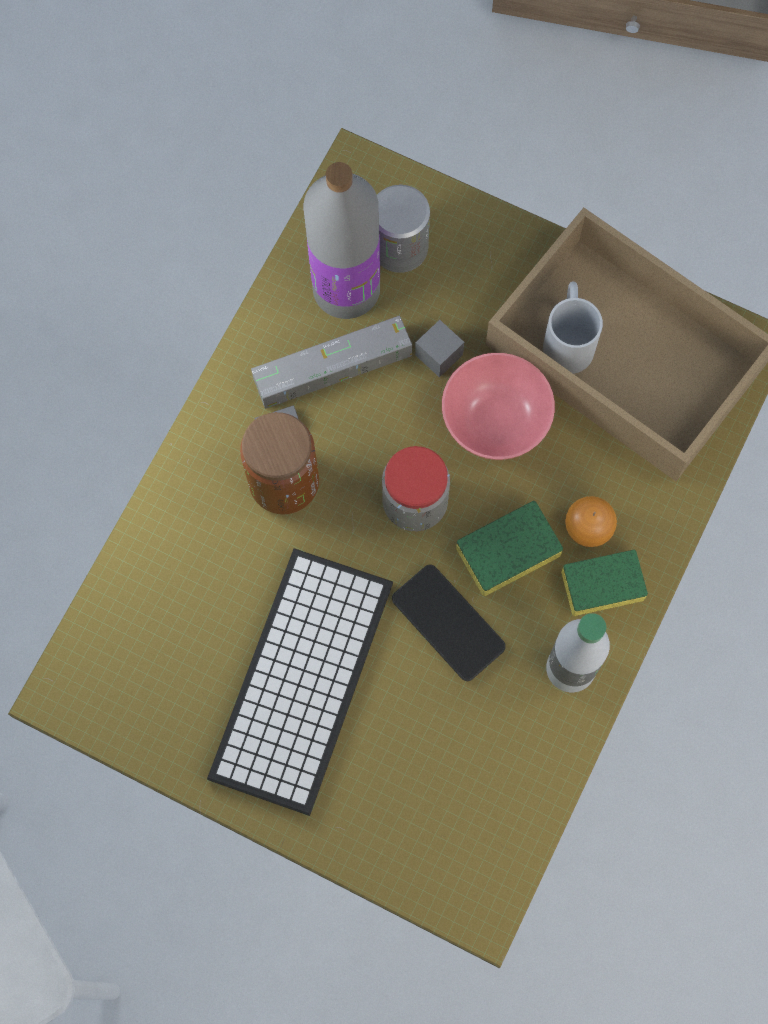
1. Estimate the distance from the camera to the can at (403, 228). Spell it out.
Two hundred nine centimetres.
2. Taking depth into account, what's the distance between the can at (403, 228) and the sponge at (509, 548)? Spell it out.
Forty-two centimetres.
3. Give the depth of the phone at (448, 622) relative to the camera. Spell it out.
Two hundred five centimetres.
4. checking depth order, the point at (636, 231) or the mug at (573, 332) nearer the camera?
The mug at (573, 332).
5. Depth-wise, which is further back, the point at (655, 130) or the sponge at (509, 548)?
The point at (655, 130).
6. I want to know how far the mug at (573, 332) is from the phone at (448, 622). Spell it out.
Forty-two centimetres.
